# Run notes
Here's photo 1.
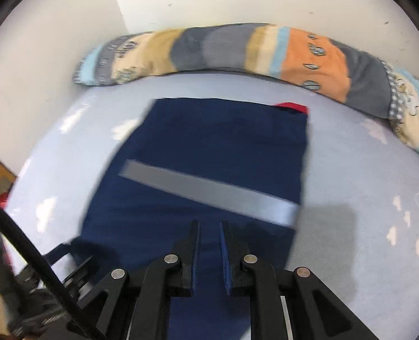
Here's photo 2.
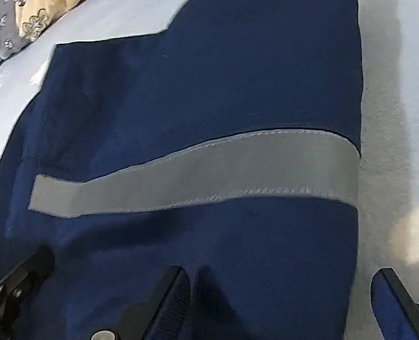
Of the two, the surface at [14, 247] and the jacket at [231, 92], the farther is the surface at [14, 247].
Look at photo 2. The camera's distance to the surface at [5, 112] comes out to 565 millimeters.
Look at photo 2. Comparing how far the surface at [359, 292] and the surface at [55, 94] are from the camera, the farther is the surface at [55, 94].
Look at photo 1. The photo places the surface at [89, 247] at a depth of 165 millimeters.
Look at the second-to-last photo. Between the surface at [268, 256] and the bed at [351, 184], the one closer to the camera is the surface at [268, 256].
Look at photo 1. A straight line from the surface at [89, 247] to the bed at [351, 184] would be 388 millimeters long.
